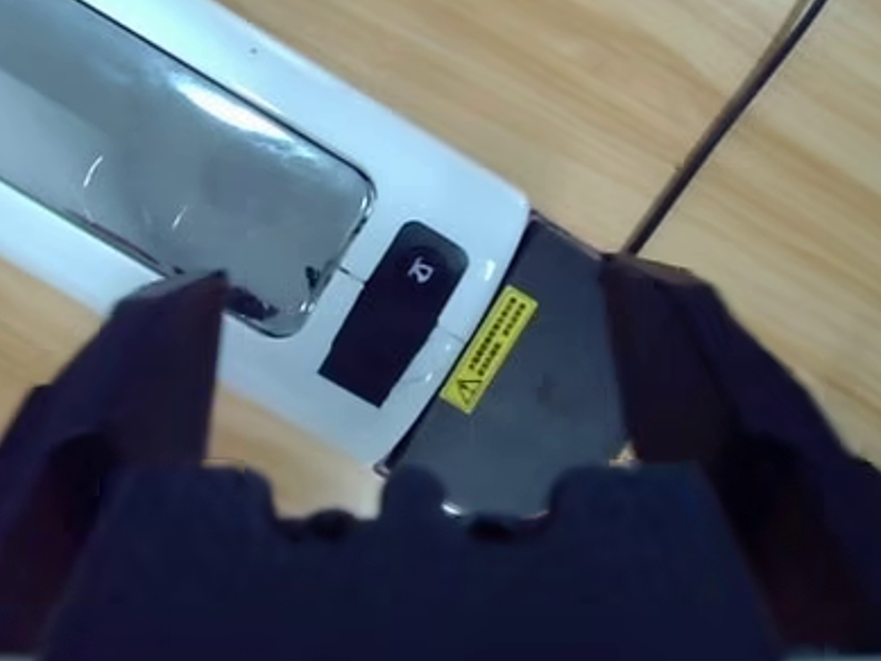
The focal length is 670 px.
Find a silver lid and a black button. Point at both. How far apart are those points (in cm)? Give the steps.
Silver lid: pixel (73, 98), depth ≈ 17.1 cm
Black button: pixel (399, 302), depth ≈ 17.4 cm
Gap in the image plane ≈ 9.8 cm
Depth gap = 17.4 - 17.1 = 0.3 cm
Straight-line distance = √(gap in the image plane² + depth gap²) = √(9.8² + 0.3²) = 9.8 cm
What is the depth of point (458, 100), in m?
0.396
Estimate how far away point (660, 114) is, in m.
0.400
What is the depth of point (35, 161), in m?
0.171
